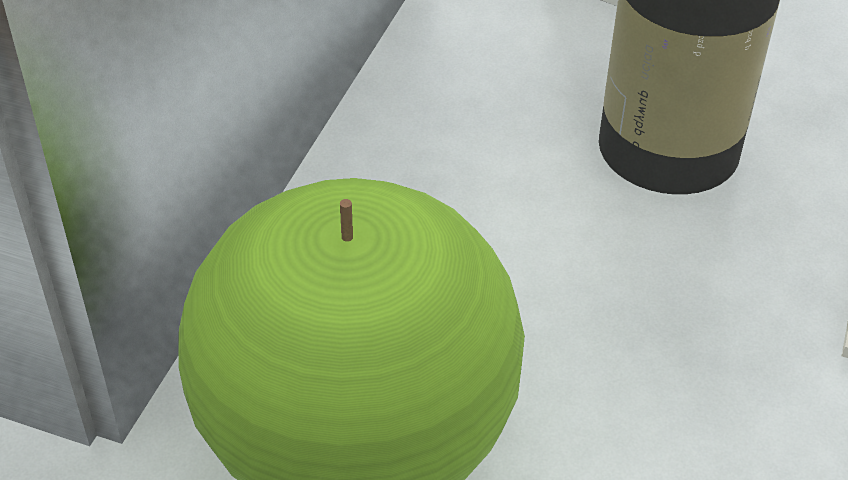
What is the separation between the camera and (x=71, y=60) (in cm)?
25.9

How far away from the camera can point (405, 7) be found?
0.457 meters

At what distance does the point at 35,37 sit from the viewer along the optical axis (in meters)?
0.244

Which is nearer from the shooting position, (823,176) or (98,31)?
(98,31)

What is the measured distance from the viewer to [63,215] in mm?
272

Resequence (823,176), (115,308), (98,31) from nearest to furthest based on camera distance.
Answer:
(98,31) → (115,308) → (823,176)

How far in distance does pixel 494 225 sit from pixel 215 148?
90mm

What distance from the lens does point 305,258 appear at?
0.902 ft

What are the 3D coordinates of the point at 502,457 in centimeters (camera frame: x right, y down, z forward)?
(2.0, 5.4, 32.7)

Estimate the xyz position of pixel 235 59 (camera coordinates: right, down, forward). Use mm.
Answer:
(-48, -46, 334)

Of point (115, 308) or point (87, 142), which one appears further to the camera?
point (115, 308)

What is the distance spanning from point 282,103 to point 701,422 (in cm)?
14.6

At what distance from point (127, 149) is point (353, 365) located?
0.073 metres

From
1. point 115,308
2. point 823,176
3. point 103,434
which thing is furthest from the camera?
point 823,176

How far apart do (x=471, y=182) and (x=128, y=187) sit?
129 millimetres

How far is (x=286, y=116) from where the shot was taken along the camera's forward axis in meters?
0.379

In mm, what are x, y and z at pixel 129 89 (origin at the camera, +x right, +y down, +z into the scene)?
(-64, -33, 285)

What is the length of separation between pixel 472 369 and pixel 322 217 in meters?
0.046

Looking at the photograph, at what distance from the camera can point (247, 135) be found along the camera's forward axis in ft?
1.165

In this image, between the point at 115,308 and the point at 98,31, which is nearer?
the point at 98,31

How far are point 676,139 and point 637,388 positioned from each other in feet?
0.257

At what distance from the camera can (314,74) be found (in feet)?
1.287

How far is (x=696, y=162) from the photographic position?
0.384 m
